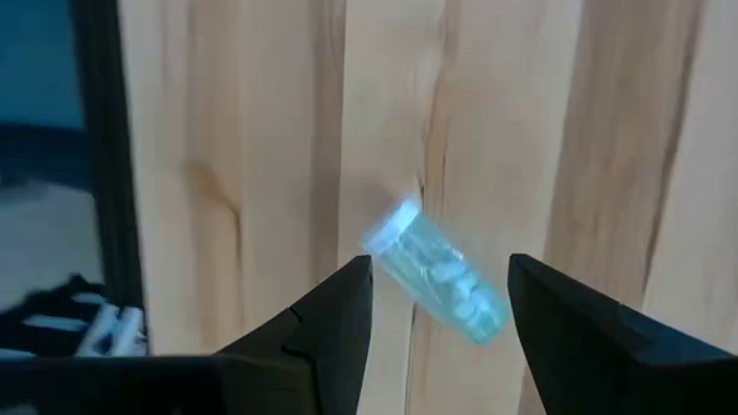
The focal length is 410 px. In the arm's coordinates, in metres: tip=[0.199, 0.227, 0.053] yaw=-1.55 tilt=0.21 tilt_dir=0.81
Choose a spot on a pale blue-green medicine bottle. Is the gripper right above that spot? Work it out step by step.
Pale blue-green medicine bottle: pixel (452, 287)
Going straight down, the gripper lands at: (457, 214)
Offset right in the picture ≈ -0.001 m
Offset up in the picture ≈ -0.028 m
Picture right, in the arm's axes = (cos(yaw), sin(yaw)) = (cos(-1.55), sin(-1.55)) = (0.021, -1.000)
Picture up, in the arm's axes = (-sin(yaw), cos(yaw)) = (1.000, 0.021)
Move = offset right × picture right + offset up × picture up = -0.001 × (0.021, -1.000) + (-0.028) × (1.000, 0.021) = (-0.028, 0.000) m
New position = tip + move = (0.199, 0.227) + (-0.028, 0.000) = (0.171, 0.227) m
Length of the move = √((-0.028)² + 0.000²) = 0.028 m
Lined up (within 0.02 m)? 0.028 ≥ 0.02, so no
